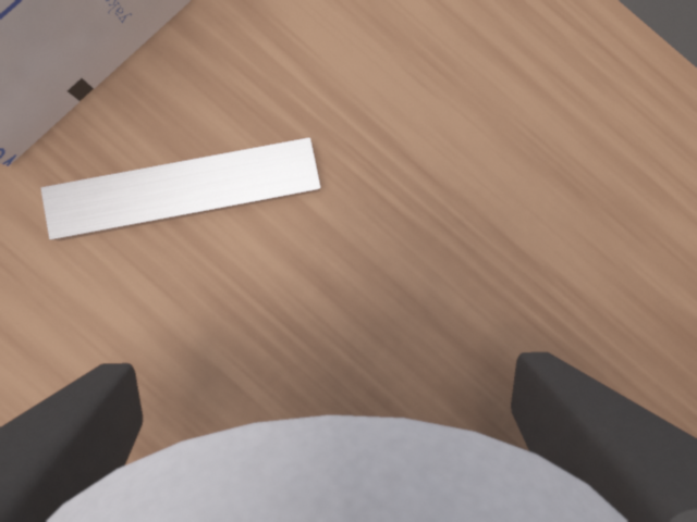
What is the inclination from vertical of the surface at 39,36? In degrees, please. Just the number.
0
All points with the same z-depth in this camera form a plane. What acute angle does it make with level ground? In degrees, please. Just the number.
5
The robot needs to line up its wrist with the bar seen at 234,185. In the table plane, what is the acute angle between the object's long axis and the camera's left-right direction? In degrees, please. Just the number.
11
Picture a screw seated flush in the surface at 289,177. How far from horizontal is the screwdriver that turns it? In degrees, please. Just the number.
90
